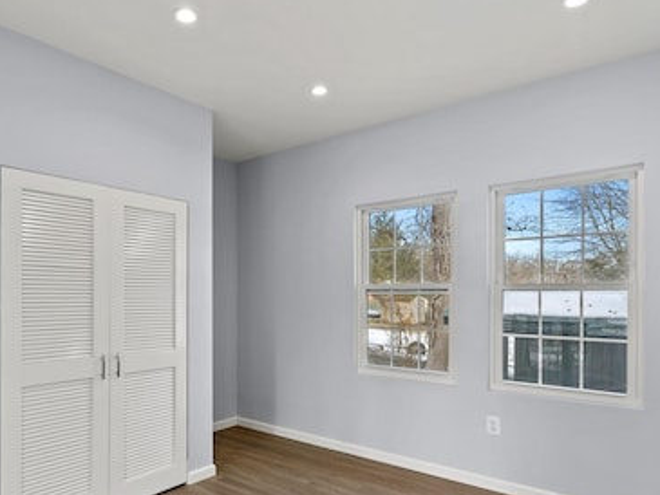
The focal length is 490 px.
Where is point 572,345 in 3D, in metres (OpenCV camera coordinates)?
(1.53, 0.66, 3.37)

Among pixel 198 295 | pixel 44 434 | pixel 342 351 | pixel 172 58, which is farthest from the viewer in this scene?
pixel 342 351

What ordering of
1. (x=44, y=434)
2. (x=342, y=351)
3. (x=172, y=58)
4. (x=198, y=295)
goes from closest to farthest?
(x=44, y=434) < (x=172, y=58) < (x=198, y=295) < (x=342, y=351)

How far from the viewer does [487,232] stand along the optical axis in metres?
3.69

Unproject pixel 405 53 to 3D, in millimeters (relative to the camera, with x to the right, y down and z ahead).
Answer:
(413, -1115, 3072)

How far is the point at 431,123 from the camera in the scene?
400 centimetres

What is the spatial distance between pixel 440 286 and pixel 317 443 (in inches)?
71.5

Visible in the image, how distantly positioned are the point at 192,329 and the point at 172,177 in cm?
109

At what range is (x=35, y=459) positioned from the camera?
244cm

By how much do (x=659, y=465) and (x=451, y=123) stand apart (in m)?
2.55

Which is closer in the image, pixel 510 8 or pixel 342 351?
pixel 510 8

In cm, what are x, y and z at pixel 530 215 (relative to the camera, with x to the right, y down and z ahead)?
(133, -19, 360)

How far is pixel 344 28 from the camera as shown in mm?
2760

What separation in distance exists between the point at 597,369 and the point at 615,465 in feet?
1.86

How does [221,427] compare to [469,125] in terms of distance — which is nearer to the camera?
[469,125]

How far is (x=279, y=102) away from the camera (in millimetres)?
3706

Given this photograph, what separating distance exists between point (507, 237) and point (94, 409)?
298 centimetres

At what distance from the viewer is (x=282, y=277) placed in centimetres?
475

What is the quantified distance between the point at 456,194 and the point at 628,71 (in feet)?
3.92

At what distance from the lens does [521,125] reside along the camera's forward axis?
3.60m

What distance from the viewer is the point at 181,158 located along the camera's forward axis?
11.4 ft

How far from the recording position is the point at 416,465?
381 centimetres

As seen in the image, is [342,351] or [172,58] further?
[342,351]
